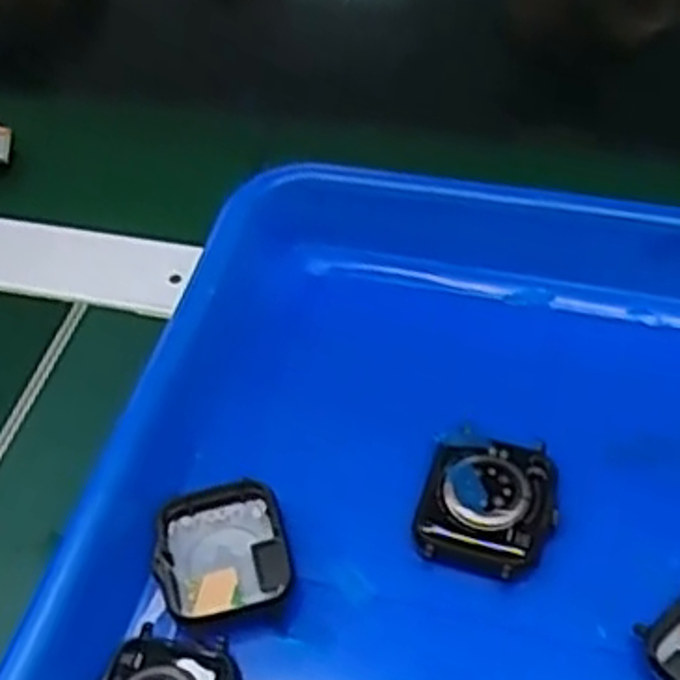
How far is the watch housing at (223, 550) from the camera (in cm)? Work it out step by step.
Opposite edges: (152, 569), (286, 534)
Physical size ≈ 4.0 cm
Apparent size = √((286 - 152)² + (569 - 534)²) = 138 px
Focal length ≈ 1070 px
Distance = focal length × physical size / apparent size = 1070 × 4.0 / 138 = 31.0 cm
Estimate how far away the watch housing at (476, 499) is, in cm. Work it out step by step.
Opposite edges: (413, 518), (557, 517)
Physical size ≈ 4.2 cm
Apparent size = √((557 - 413)² + (518 - 517)²) = 144 px
Distance = focal length × physical size / apparent size = 1070 × 4.2 / 144 = 31.2 cm
